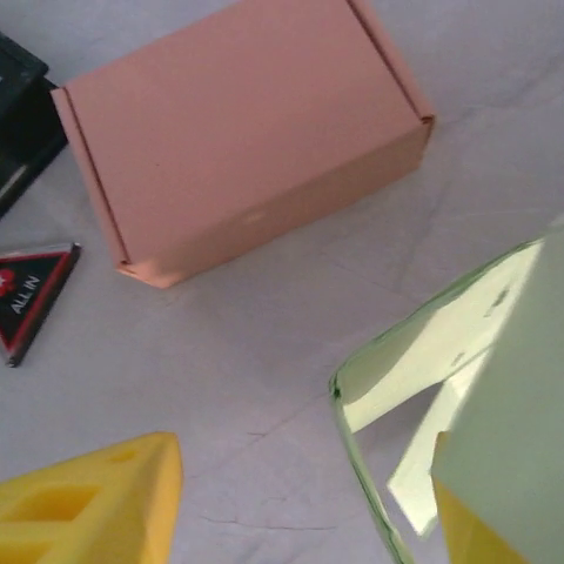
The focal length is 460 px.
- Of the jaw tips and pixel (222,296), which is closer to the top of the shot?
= Pixel (222,296).
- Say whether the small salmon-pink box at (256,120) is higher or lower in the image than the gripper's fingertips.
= Higher.
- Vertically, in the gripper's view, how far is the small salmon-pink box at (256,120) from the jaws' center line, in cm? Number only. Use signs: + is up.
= 4.7
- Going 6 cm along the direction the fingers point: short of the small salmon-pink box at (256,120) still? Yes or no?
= Yes.
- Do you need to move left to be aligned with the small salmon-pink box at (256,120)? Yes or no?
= Yes.
